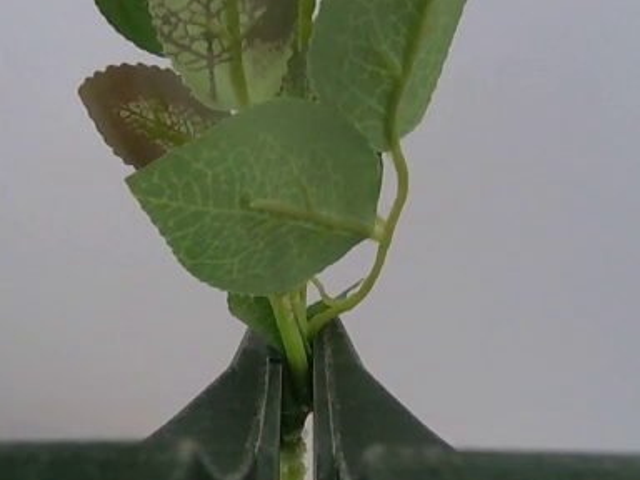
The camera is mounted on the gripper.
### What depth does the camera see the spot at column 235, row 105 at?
10.0 centimetres

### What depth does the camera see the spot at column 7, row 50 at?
53.5 centimetres

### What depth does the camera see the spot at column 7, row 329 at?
61.1 centimetres

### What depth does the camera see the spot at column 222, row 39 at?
9.4 centimetres

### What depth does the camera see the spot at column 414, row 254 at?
56.1 centimetres

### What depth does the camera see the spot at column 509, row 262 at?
55.6 centimetres

